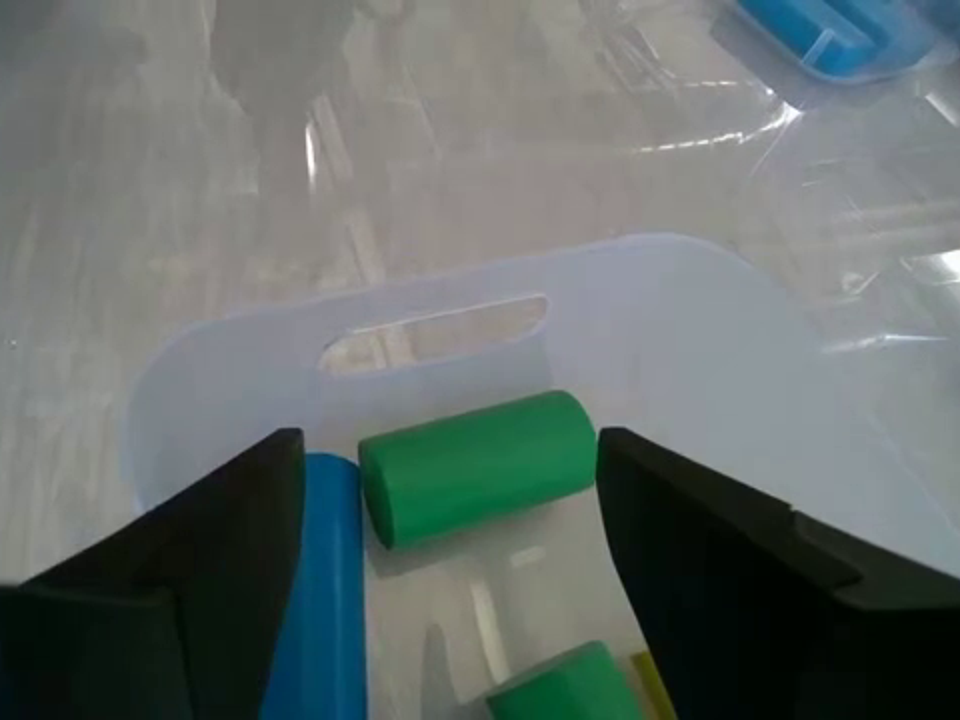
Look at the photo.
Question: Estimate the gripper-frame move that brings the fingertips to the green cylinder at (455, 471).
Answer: 0.7 centimeters right, 2.9 centimeters down, 5.0 centimeters forward

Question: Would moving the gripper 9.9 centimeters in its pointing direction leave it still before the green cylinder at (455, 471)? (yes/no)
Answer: no

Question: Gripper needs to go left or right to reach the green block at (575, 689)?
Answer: right

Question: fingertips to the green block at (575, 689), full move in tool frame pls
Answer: 3.1 centimeters right, 6.3 centimeters down, 1.3 centimeters forward

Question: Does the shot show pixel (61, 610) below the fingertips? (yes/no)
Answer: yes

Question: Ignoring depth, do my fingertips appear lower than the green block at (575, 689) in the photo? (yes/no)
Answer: no

